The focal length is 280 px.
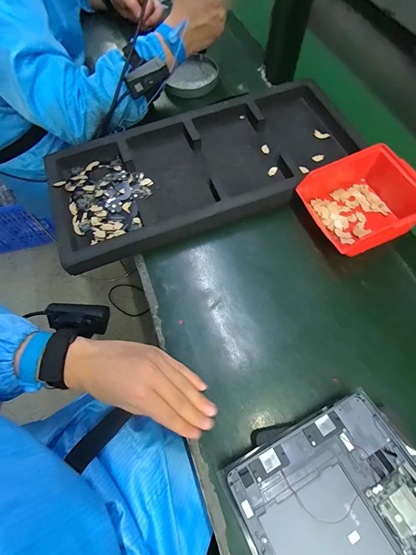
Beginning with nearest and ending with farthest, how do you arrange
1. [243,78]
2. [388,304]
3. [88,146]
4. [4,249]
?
[388,304]
[88,146]
[243,78]
[4,249]

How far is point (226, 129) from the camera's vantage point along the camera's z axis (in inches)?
19.61

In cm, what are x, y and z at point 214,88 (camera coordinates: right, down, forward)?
(1.3, -37.8, 56.5)

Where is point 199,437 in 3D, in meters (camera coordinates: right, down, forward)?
(-0.010, 0.178, 0.314)

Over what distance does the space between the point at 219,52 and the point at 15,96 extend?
392 mm

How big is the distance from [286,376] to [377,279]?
0.623 ft

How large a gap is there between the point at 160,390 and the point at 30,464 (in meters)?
0.125

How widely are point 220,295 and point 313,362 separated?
0.145m

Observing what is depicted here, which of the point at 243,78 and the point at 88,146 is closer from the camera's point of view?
the point at 88,146

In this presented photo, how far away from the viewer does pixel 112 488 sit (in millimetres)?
350

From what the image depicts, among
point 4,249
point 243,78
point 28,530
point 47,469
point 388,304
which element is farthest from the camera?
point 4,249

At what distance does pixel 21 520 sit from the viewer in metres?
0.204

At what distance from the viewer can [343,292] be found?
39.2 cm

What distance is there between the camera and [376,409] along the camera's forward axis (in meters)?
0.299

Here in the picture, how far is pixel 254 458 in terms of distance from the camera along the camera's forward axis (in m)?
0.282

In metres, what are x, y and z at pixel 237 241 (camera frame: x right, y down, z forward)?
(0.043, -0.053, 0.418)

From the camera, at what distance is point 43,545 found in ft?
0.676

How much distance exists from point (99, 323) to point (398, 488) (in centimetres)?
35.3

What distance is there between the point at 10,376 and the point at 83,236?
8.26 inches

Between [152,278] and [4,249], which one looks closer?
[152,278]

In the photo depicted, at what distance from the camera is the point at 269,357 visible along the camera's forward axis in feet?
1.163

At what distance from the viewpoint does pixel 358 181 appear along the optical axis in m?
0.446
